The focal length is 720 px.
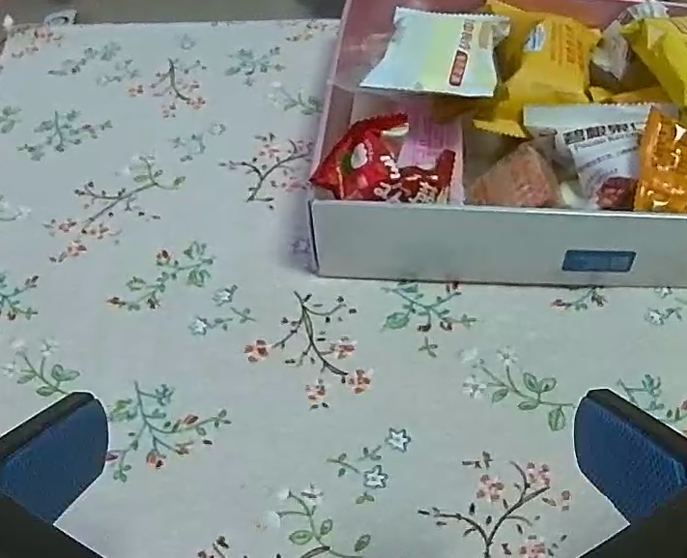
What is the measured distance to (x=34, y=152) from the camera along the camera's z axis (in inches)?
15.41

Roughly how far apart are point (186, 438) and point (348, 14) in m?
0.253

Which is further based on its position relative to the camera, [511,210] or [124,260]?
[124,260]

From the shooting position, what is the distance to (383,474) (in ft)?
0.861

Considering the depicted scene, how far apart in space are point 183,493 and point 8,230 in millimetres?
182

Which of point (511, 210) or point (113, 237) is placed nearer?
point (511, 210)

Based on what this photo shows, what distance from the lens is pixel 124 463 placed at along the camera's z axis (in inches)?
10.50

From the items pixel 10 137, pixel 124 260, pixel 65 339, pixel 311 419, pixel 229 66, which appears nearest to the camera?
pixel 311 419

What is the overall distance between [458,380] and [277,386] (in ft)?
0.239

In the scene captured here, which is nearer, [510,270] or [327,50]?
[510,270]

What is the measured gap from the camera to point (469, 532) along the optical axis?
0.806ft

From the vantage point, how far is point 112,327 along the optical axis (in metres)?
0.310

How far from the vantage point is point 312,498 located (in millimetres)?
257

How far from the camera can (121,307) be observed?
31.7 centimetres

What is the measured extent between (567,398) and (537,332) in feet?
0.114

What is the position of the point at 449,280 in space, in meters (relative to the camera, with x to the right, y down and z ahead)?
(0.047, 0.001, 0.317)

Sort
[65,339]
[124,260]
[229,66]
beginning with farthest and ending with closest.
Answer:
[229,66] > [124,260] > [65,339]

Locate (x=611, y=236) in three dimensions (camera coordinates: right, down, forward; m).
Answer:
(0.111, -0.016, 0.285)

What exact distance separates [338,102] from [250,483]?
0.598ft

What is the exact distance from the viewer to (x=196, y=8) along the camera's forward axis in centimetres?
111.2

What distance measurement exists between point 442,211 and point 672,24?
0.166 metres

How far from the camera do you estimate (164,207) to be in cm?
35.9

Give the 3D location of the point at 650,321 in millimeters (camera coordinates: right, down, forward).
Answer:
(134, 20, 296)
